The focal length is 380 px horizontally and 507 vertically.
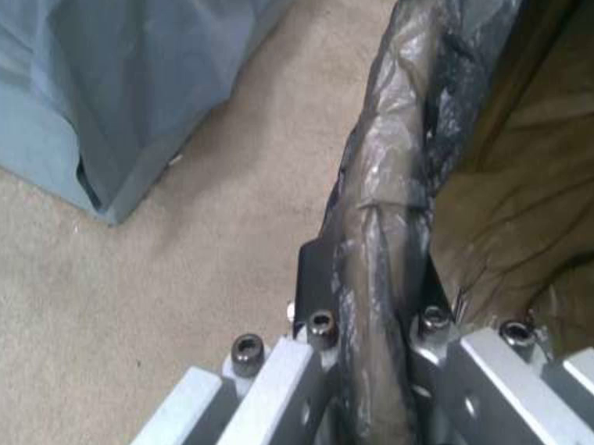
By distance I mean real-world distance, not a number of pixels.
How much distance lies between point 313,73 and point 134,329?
45.7 centimetres

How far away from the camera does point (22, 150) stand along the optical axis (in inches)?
18.71

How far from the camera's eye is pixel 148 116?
14.67 inches

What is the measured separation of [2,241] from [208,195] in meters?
0.241

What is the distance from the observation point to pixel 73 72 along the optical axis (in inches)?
11.63

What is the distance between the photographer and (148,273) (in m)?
0.474

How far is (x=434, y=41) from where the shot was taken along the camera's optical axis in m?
0.139

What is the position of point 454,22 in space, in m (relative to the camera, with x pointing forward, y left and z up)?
(0.143, -0.060, 0.058)

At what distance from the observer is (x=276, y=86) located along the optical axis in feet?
2.244

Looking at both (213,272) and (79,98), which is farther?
(213,272)

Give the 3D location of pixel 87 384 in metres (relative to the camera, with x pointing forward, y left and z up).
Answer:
(0.402, 0.213, -0.124)

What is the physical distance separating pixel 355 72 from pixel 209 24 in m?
0.388

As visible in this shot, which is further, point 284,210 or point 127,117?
point 284,210

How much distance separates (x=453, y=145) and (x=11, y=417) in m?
0.439

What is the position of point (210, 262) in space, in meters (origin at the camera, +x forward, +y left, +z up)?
(0.489, 0.109, -0.038)

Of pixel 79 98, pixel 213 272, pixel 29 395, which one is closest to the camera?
pixel 79 98

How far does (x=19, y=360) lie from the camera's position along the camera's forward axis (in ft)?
1.343

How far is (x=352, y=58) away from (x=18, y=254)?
588 millimetres

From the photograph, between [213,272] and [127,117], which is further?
[213,272]

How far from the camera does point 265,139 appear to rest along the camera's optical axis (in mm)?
612

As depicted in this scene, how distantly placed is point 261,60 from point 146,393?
19.27 inches

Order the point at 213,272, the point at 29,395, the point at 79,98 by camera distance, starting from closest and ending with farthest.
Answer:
1. the point at 79,98
2. the point at 29,395
3. the point at 213,272

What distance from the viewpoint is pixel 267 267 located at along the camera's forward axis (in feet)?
1.613
